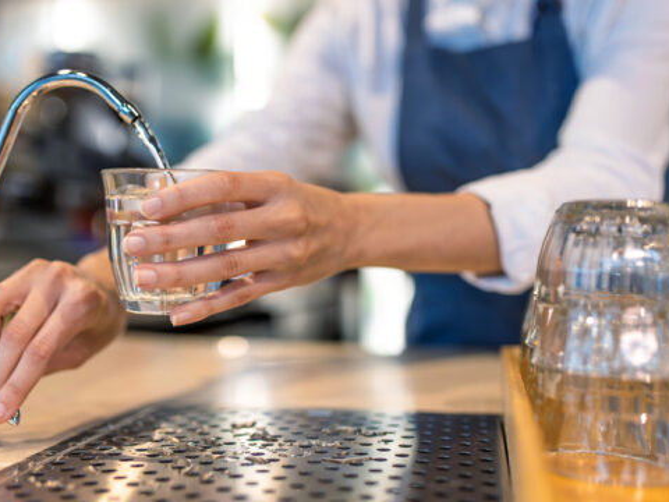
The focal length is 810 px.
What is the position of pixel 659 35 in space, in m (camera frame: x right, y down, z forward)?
(0.48, -0.32, 1.20)

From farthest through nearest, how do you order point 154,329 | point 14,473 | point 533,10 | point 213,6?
point 213,6, point 154,329, point 533,10, point 14,473

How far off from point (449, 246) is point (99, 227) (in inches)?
109

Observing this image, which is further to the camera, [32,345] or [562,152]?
[562,152]

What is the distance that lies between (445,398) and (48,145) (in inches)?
113

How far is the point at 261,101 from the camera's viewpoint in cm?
368

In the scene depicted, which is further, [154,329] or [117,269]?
[154,329]

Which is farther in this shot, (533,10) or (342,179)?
(342,179)

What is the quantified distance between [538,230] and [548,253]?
337mm

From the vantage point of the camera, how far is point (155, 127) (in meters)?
3.64

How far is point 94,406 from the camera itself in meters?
0.99

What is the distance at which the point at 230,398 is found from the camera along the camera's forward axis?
1.05 meters

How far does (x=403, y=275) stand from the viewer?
3758 millimetres

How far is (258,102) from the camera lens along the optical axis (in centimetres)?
367

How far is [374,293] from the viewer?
3.79m

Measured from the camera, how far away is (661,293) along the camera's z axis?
22.9 inches

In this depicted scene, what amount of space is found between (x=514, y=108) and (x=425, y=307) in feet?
1.35

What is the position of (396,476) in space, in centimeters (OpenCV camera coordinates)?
(5, 19, 67)

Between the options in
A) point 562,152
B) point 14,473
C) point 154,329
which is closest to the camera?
point 14,473

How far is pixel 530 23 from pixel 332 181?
2.39 metres

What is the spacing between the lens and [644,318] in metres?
0.57

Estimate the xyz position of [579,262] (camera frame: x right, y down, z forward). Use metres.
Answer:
(0.18, 0.01, 0.60)

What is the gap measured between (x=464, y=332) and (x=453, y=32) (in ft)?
1.82
